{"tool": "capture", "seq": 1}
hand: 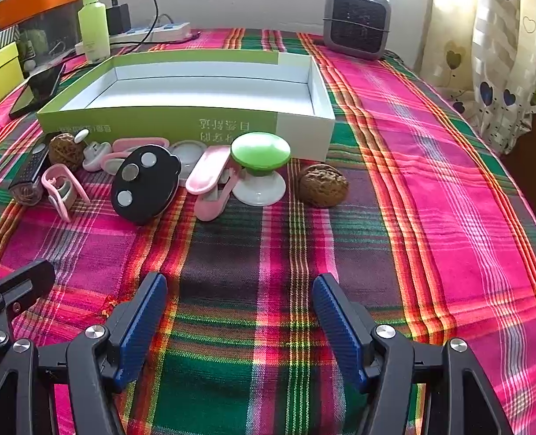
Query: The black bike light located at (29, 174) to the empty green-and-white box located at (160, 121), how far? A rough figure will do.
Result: The distance separating the black bike light located at (29, 174) and the empty green-and-white box located at (160, 121) is roughly 10 centimetres.
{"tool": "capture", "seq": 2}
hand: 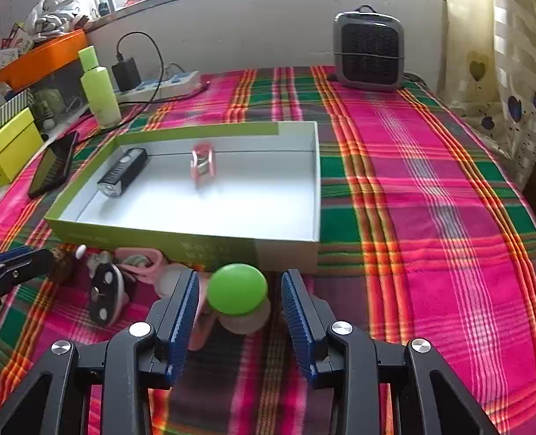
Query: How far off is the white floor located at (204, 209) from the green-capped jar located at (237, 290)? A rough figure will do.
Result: Between the green-capped jar located at (237, 290) and the white floor located at (204, 209), the distance is 11 centimetres.
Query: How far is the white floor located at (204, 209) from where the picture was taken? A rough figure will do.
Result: The range from the camera to the white floor located at (204, 209) is 23 centimetres.
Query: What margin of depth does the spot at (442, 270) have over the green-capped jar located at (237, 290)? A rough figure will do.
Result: The extra depth of the spot at (442, 270) over the green-capped jar located at (237, 290) is 2 centimetres.
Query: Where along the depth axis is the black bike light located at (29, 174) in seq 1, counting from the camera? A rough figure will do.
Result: Measured from the camera, the black bike light located at (29, 174) in seq 1 is 13 centimetres away.
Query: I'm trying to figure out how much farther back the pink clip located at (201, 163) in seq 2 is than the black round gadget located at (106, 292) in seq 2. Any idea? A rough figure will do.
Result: Depth-wise, the pink clip located at (201, 163) in seq 2 exceeds the black round gadget located at (106, 292) in seq 2 by 10 centimetres.
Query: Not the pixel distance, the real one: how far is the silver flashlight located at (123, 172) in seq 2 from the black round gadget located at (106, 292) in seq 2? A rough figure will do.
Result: Straight-line distance, the silver flashlight located at (123, 172) in seq 2 to the black round gadget located at (106, 292) in seq 2: 14 centimetres.
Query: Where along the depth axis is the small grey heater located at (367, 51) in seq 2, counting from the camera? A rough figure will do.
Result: The depth of the small grey heater located at (367, 51) in seq 2 is 34 centimetres.
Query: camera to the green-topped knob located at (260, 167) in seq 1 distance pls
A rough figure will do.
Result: The estimated depth of the green-topped knob located at (260, 167) in seq 1 from the camera is 14 centimetres.
